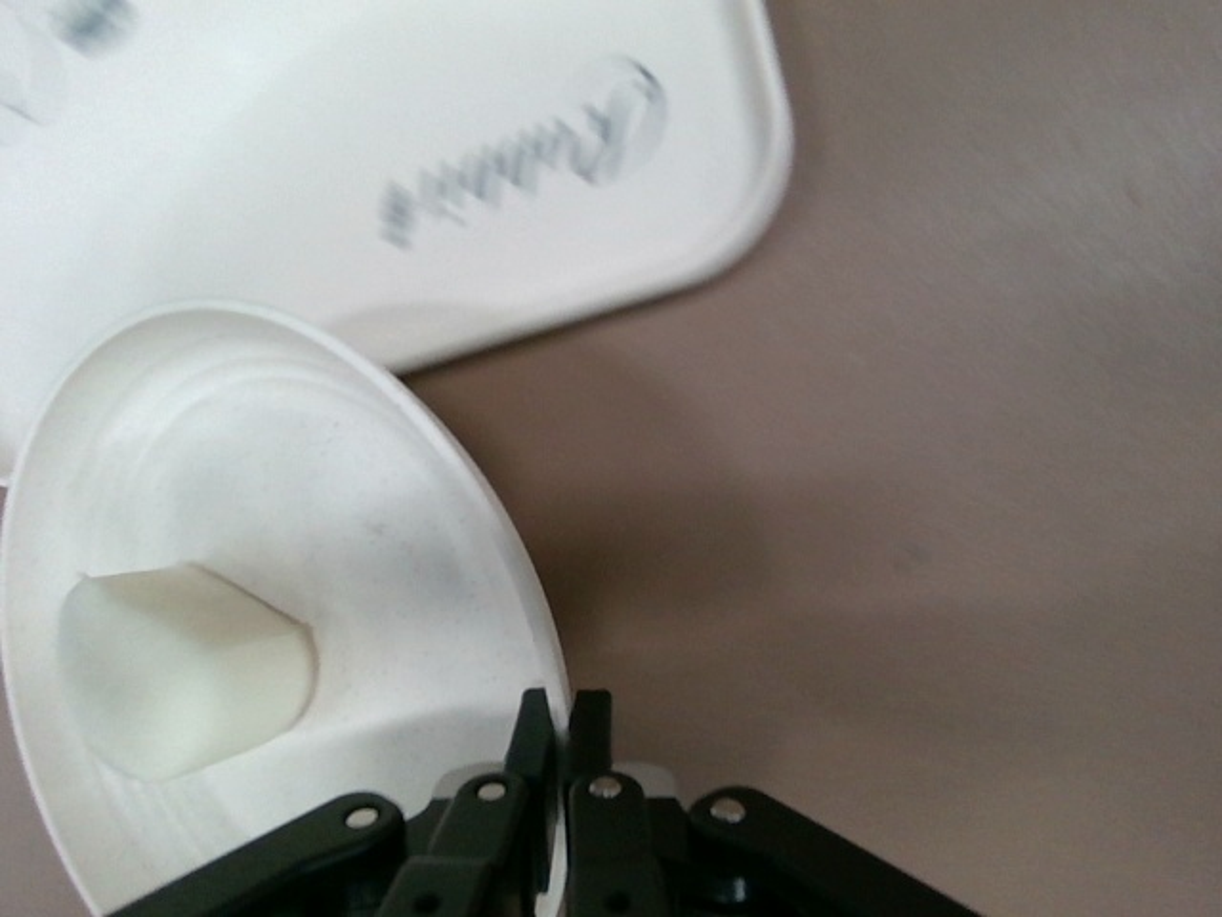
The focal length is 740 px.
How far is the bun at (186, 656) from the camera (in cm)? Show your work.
Real size ≈ 5.4 cm
Edges: (174, 565), (202, 768)
Size in pixels = sqrt((202 - 174)^2 + (768 - 565)^2) = 205 px
Distance = focal length * real size / size in pixels = 740 * 5.4 / 205 = 19.5 cm
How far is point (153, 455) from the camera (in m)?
0.20
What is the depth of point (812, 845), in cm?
10.1
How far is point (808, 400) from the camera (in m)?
0.19
